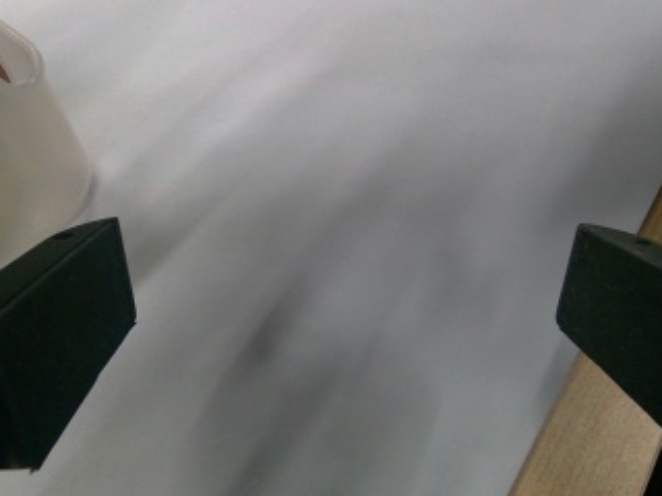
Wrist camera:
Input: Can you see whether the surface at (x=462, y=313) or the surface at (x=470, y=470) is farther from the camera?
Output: surface at (x=462, y=313)
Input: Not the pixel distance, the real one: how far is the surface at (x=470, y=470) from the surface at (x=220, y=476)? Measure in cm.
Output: 6.5
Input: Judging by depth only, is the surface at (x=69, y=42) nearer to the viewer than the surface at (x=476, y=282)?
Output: no
